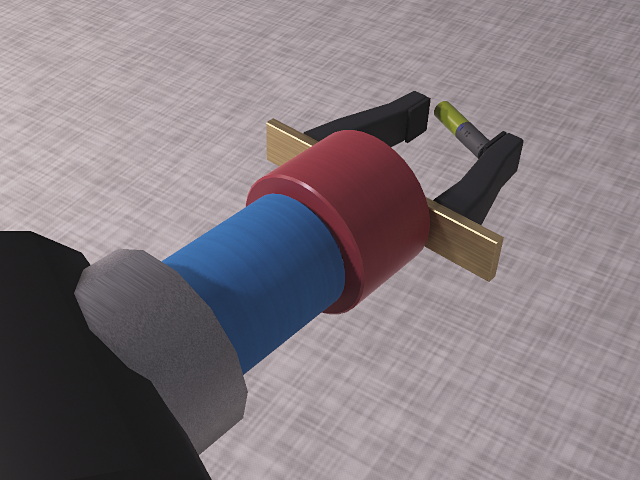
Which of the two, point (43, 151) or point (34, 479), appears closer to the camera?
point (34, 479)

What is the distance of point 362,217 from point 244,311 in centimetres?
6.6

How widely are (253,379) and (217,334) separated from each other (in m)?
0.428

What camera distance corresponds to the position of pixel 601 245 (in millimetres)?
819

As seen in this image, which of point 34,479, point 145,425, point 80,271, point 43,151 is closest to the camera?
point 34,479

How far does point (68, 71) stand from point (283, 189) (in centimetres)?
81.1

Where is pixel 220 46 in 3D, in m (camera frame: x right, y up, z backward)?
(-0.129, 0.251, -1.121)

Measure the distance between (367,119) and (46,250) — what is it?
0.186m

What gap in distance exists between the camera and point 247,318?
0.321 meters

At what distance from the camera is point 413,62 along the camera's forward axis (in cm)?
107.3

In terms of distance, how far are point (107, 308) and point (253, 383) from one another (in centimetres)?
43.8

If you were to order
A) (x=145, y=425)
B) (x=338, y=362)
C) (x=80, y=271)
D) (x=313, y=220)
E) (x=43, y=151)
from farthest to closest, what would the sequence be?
(x=43, y=151) > (x=338, y=362) > (x=313, y=220) > (x=80, y=271) > (x=145, y=425)

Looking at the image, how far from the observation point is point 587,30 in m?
1.113

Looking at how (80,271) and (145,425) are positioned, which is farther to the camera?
(80,271)

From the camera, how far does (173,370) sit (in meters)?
0.287

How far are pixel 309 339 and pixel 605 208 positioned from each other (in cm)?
33.3

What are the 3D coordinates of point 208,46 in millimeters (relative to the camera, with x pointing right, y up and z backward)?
(-145, 251, -1122)

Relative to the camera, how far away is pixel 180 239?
2.787 ft

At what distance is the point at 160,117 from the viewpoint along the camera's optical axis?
1.007m

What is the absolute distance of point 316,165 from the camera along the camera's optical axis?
363 mm

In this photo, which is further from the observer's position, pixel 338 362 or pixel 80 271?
pixel 338 362

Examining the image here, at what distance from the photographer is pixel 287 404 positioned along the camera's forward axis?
698 mm

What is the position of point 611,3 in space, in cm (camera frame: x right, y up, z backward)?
(39.1, 31.8, -116.2)
